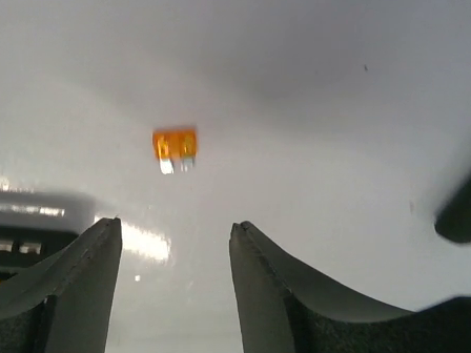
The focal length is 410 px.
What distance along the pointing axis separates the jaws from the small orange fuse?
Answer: 4.6 centimeters
